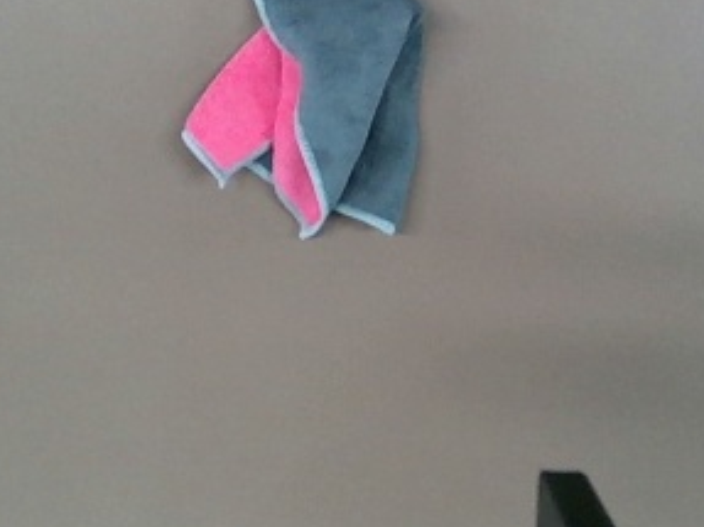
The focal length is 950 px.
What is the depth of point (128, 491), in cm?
61.3
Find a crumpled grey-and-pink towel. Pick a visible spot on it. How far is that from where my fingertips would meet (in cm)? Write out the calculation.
Where the fingertips would meet: pixel (267, 491), depth: about 16.4 cm
Crumpled grey-and-pink towel: pixel (320, 69), depth: about 53.5 cm
Forward = object depth - fingertip depth = 53.5 - 16.4 = 37.1 cm
Right of the fingertips: about 0.5 cm
Down from the fingertips: about -10.3 cm
Distance = sqrt(forward^2 + right^2 + down^2) = sqrt(37.1^2 + 0.5^2 + (-10.3)^2) = 38.5 cm
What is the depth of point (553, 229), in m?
0.587
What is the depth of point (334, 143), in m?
0.542
